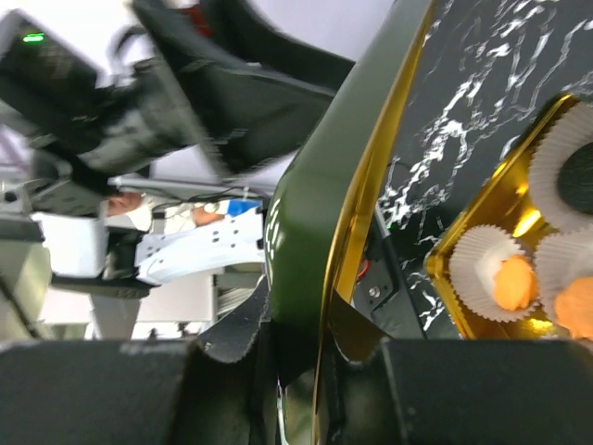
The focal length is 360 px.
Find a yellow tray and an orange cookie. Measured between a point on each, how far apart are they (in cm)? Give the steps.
Yellow tray: pixel (503, 204), depth ~ 28.3 cm
Orange cookie: pixel (515, 282), depth ~ 26.6 cm
Gap across the image ~ 5.9 cm
Depth gap = 28.3 - 26.6 = 1.7 cm
Distance = sqrt(gap across the image**2 + depth gap**2) = sqrt(5.9**2 + 1.7**2) = 6.1 cm
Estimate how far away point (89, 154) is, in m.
0.262
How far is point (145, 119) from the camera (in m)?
0.233
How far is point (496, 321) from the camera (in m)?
0.277
